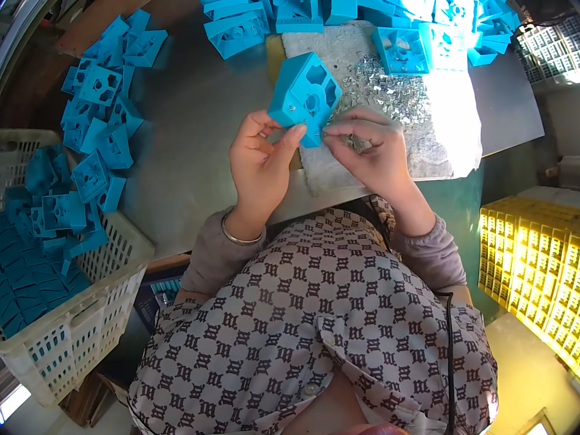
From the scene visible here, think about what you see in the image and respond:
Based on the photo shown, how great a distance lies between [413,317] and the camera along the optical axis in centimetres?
19.7

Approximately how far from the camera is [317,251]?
27.1cm

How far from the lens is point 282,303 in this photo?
23.3 cm

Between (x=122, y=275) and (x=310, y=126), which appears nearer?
(x=310, y=126)

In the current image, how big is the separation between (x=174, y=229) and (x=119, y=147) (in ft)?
0.672

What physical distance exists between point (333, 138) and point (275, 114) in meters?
0.074

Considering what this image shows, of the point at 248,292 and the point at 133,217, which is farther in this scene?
the point at 133,217

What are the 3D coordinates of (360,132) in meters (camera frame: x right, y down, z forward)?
(0.076, -0.091, 0.228)

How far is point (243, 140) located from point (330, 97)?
131 millimetres

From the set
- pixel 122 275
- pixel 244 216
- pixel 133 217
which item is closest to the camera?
pixel 244 216

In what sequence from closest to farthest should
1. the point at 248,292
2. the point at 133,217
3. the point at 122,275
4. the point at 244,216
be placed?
the point at 248,292, the point at 244,216, the point at 122,275, the point at 133,217

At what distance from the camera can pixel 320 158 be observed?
0.346 m

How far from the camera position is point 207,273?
308mm

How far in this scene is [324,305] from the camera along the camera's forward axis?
230 mm

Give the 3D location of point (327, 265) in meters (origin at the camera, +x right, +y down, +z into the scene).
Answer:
(0.043, 0.055, 0.257)

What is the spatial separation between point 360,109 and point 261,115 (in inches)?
4.42

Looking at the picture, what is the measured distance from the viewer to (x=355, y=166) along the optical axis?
0.245 m

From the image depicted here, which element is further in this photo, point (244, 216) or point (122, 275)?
point (122, 275)

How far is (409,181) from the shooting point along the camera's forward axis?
9.74 inches

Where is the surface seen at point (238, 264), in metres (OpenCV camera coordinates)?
(-0.068, 0.063, 0.297)

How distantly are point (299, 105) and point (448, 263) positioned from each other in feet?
0.962

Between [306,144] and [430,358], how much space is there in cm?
27.2

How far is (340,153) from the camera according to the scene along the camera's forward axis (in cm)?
24.9
